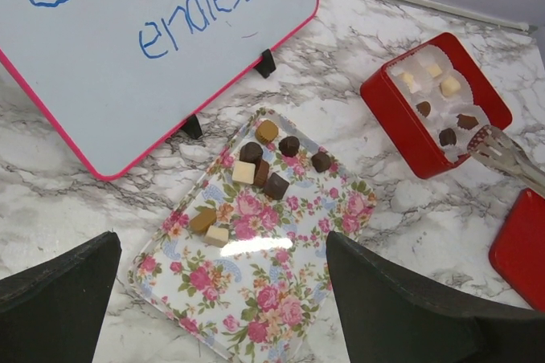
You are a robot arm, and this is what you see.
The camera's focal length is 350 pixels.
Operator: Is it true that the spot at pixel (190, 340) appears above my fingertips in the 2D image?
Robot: no
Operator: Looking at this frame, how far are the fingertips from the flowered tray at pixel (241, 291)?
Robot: approx. 28.3 cm
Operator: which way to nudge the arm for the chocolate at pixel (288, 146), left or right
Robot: right
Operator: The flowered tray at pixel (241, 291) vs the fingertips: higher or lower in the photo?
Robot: lower
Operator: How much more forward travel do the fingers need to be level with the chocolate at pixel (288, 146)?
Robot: approx. 27.0 cm
